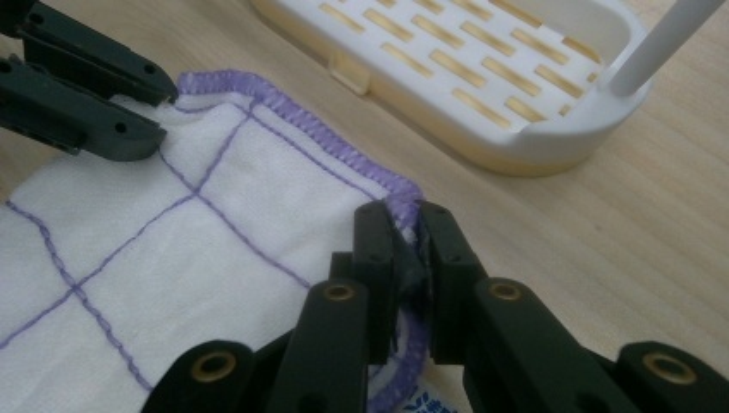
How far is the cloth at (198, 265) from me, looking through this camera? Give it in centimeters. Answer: Its depth is about 9.5 cm.
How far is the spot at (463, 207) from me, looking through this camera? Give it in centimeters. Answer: Its depth is about 12.5 cm.
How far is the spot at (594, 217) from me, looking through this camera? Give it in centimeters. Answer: Its depth is about 12.1 cm.
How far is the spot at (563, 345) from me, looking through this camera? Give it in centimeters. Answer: Its depth is about 5.5 cm.
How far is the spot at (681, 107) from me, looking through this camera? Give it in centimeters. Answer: Its depth is about 13.4 cm.
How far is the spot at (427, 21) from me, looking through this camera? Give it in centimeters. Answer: Its depth is about 13.8 cm.
